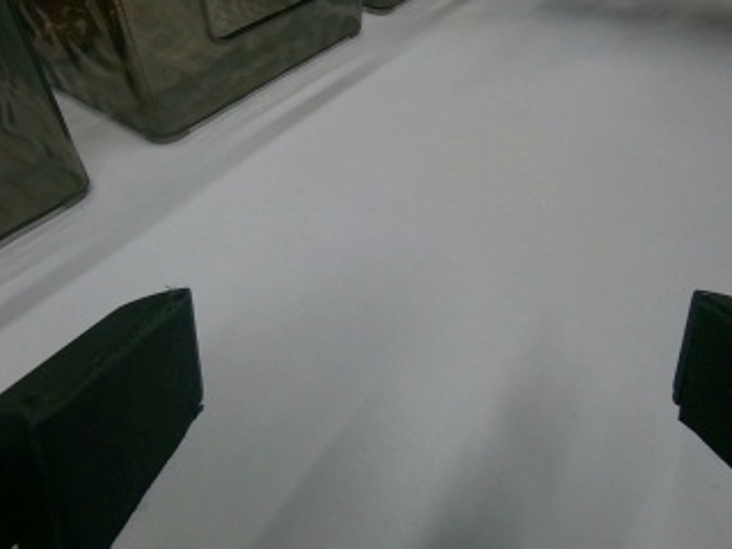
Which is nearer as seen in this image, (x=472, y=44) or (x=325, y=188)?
(x=325, y=188)

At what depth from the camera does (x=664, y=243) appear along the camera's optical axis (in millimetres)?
192

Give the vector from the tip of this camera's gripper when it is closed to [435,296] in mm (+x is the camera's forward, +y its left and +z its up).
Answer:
(57, -8, 0)

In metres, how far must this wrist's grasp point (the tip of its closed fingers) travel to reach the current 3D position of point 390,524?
0.06

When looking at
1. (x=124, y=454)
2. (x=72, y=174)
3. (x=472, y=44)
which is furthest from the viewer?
(x=472, y=44)

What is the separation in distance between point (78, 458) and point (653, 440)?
143 millimetres

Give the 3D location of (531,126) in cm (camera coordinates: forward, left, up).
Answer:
(24.1, -8.2, 7.3)

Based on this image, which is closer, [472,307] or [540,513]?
[540,513]

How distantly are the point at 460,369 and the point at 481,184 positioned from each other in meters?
0.09

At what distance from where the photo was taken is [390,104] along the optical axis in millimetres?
247

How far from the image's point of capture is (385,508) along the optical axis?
0.411 ft

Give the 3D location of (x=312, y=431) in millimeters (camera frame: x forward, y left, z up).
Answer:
(138, 15, -43)

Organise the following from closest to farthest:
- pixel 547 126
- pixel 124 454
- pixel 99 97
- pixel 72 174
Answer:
1. pixel 124 454
2. pixel 72 174
3. pixel 99 97
4. pixel 547 126

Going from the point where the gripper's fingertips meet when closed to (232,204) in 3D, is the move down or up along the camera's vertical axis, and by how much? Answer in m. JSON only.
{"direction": "up", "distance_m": 0.035}

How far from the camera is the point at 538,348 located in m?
0.16

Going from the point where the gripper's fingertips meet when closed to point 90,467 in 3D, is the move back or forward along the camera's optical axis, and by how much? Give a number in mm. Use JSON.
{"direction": "back", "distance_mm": 49}

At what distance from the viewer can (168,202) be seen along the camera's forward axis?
19.4 cm

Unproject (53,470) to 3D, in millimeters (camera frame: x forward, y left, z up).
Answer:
(58, 36, -22)

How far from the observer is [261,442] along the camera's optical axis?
0.444ft

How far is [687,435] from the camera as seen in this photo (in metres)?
0.14

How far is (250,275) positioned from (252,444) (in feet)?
0.20

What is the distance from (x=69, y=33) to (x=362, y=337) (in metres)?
0.17

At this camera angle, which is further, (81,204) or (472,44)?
(472,44)

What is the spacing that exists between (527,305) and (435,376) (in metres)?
0.04

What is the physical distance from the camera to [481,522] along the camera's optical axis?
12.3 centimetres

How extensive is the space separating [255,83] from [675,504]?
9.14 inches

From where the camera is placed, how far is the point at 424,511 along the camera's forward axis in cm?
12.5
